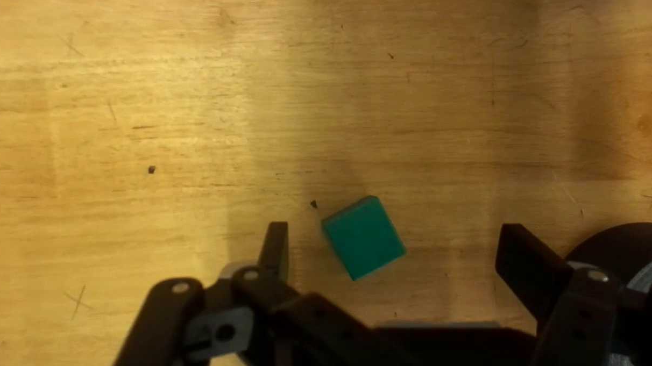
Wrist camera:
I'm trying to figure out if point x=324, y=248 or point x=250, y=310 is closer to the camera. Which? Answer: Going with point x=250, y=310.
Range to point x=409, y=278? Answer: It's roughly 229mm from the lens.
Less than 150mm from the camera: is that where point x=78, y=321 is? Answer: no
